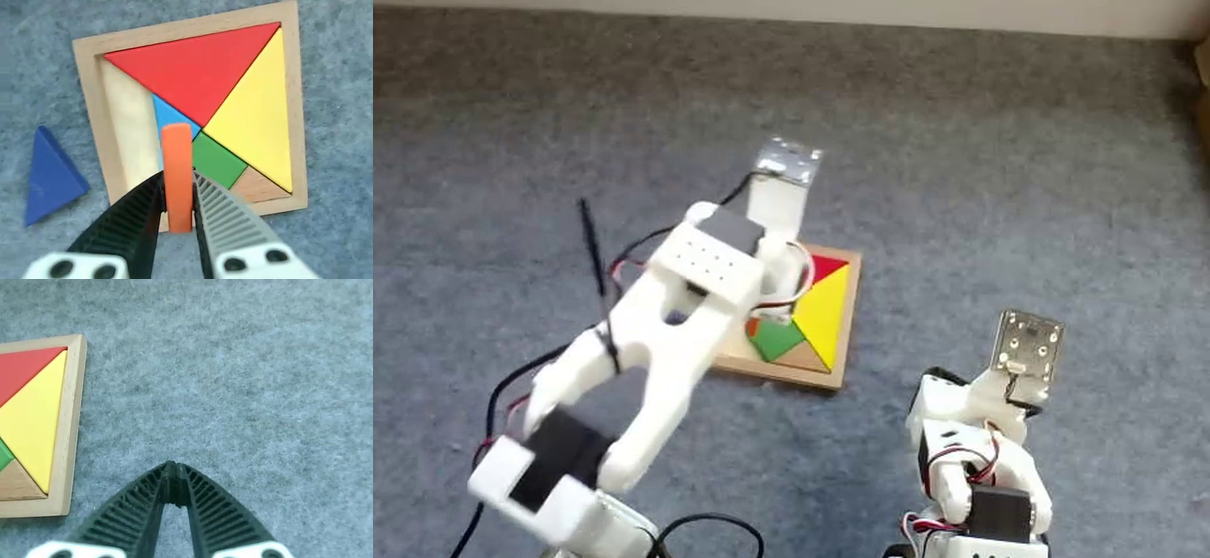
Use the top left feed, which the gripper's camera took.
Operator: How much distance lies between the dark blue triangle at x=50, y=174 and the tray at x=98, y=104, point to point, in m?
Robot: 0.051 m
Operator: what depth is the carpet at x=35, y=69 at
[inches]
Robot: 6.0 in
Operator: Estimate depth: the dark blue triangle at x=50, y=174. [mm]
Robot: 157 mm
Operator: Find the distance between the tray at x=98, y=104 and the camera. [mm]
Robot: 149 mm
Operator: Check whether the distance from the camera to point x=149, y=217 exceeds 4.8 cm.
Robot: yes
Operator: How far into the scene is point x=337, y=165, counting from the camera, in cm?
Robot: 16.7 cm
